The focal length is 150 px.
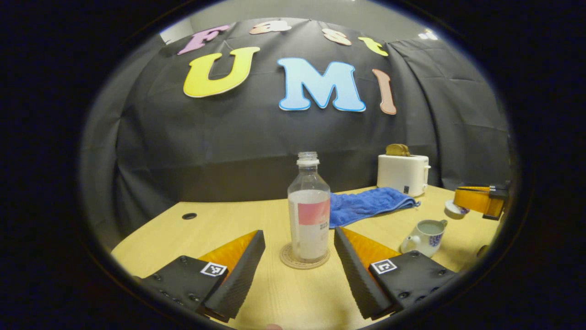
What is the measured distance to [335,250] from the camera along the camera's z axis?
24.5 cm

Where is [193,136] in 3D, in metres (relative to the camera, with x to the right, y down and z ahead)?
(-0.415, -0.148, 0.495)

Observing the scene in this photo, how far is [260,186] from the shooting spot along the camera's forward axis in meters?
0.56

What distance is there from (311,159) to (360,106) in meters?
0.53

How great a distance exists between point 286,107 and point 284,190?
1.203 feet

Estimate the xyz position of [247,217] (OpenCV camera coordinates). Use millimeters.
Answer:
(-146, 182, 431)

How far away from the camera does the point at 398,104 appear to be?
573mm

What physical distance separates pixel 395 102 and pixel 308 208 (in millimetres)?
801

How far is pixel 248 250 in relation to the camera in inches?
3.85

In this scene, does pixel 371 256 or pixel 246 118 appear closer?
pixel 371 256

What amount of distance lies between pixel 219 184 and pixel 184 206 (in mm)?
218

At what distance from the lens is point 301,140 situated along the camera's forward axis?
0.55 metres

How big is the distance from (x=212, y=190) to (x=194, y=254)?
0.36 metres

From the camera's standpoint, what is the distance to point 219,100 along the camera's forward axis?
49.0 cm

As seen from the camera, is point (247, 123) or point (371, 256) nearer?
point (371, 256)

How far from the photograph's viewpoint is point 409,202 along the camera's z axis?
0.34m

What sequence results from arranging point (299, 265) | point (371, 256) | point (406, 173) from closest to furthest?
point (371, 256)
point (299, 265)
point (406, 173)

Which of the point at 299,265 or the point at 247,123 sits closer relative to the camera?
the point at 299,265

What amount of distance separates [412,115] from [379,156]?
426 mm

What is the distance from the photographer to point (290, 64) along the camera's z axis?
498mm

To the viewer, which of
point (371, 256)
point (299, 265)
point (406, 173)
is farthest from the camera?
point (406, 173)

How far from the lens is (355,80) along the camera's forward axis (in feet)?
1.75

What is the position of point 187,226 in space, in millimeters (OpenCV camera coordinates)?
(-335, 209, 335)
